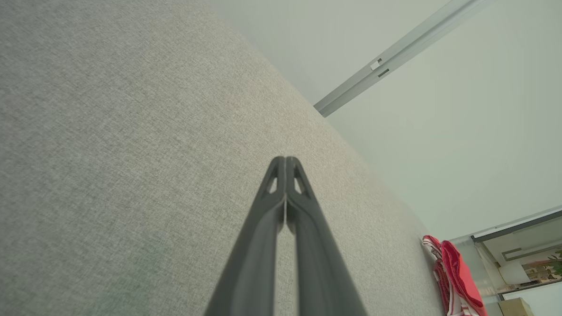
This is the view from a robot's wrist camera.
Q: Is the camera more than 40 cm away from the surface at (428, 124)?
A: yep
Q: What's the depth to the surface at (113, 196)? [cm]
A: 14.1 cm
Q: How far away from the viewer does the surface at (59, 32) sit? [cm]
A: 15.7 cm
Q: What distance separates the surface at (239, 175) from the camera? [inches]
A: 8.5 in
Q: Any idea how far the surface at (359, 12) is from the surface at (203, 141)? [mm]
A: 620 mm
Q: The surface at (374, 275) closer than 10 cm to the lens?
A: nope
